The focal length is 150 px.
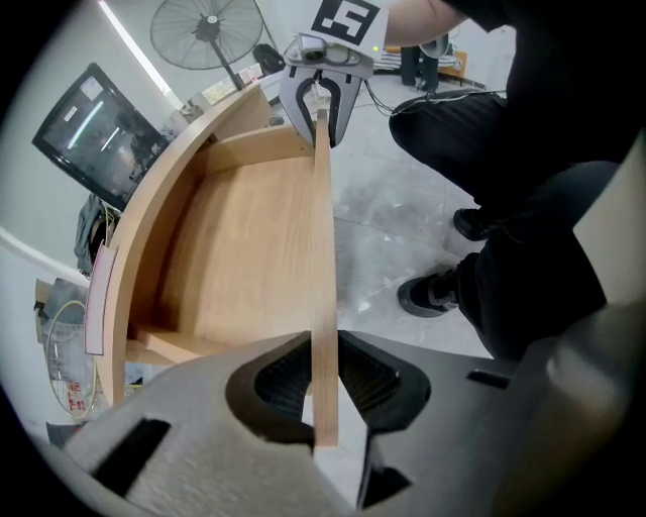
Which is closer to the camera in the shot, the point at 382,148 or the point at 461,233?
the point at 461,233

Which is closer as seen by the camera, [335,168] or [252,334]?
[252,334]

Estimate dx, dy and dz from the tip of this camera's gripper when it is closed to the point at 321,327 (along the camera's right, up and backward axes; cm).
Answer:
(-0.9, 0.7, 1.6)

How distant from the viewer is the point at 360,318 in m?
0.445

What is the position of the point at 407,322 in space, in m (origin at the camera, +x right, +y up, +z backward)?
(0.258, -0.201, -0.408)

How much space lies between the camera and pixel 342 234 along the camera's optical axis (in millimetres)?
560

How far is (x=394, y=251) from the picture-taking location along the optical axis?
49.4 centimetres

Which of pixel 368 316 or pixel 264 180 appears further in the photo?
pixel 368 316

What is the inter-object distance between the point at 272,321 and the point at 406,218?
1.870 feet

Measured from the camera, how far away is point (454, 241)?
454mm

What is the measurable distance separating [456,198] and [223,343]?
85.6 centimetres

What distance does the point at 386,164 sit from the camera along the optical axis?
64.6 cm

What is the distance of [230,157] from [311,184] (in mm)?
163

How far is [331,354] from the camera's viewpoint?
8.6cm

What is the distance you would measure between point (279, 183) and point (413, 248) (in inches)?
18.68

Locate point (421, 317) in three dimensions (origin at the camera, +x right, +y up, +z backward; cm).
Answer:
(29.8, -18.4, -39.5)

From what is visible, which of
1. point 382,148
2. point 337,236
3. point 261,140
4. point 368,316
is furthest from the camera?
point 382,148

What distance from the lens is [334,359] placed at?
0.085 meters

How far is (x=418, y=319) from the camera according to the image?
403 mm

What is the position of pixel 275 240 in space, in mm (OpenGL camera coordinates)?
(-57, 19, -178)

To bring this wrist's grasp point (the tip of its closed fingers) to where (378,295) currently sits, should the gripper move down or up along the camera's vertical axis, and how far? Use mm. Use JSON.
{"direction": "down", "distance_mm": 69}

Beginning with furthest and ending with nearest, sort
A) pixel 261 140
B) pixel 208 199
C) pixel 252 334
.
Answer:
pixel 208 199, pixel 261 140, pixel 252 334

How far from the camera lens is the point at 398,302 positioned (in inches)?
17.14

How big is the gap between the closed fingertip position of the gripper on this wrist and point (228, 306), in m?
0.125

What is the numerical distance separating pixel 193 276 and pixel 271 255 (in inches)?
4.80

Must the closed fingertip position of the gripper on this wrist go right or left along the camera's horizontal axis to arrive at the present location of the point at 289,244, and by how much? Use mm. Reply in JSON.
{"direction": "left", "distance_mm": 47}

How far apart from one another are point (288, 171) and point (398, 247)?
0.434 m
